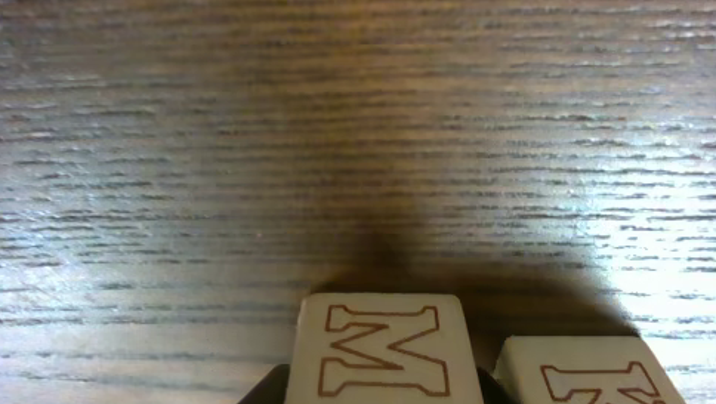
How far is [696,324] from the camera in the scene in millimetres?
93

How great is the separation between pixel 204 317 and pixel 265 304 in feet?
0.042

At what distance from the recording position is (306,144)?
77 millimetres

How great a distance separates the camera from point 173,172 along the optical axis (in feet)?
0.260

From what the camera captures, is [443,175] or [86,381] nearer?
[443,175]

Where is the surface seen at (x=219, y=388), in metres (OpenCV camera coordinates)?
(-0.030, 0.041, 0.105)

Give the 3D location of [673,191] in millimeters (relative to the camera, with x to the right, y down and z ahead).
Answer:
(53, -2, 78)

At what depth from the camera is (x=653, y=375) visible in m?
0.084

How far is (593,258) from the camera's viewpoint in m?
0.085

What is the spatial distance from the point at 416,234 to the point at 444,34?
0.033m

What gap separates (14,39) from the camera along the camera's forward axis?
0.069 m

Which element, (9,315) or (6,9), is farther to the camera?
(9,315)

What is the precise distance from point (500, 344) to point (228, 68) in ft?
0.239

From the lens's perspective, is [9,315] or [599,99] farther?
[9,315]

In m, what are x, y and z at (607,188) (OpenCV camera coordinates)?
(0.042, -0.002, 0.078)

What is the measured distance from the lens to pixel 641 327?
0.307ft

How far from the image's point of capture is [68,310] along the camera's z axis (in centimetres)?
9.5

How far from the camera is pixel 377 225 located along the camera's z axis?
8.3cm

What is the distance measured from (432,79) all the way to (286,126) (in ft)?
0.076
